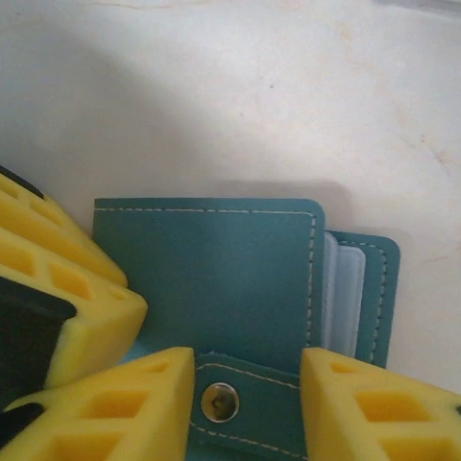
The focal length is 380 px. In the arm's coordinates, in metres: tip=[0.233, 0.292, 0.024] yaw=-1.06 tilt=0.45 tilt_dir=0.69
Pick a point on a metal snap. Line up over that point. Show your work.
Metal snap: pixel (220, 398)
Where the gripper would land: (246, 365)
Offset right in the image ≈ -0.006 m
Offset up in the image ≈ -0.008 m
Image right, in the arm's axes = (cos(yaw), sin(yaw)) = (cos(-1.06), sin(-1.06)) = (0.489, -0.872)
Image up, in the arm's axes = (-sin(yaw), cos(yaw)) = (0.872, 0.489)
Move = offset right · image right + offset up · image up = -0.006 · (0.489, -0.872) + (-0.008) · (0.872, 0.489) = (-0.010, 0.001) m
Goal = tip + move = (0.233, 0.292) + (-0.010, 0.001) = (0.223, 0.293) m
Length of the move = √((-0.010)² + 0.001²) = 0.010 m
Lined up to begin with (within 0.02 m)? 0.010 < 0.02, so yes
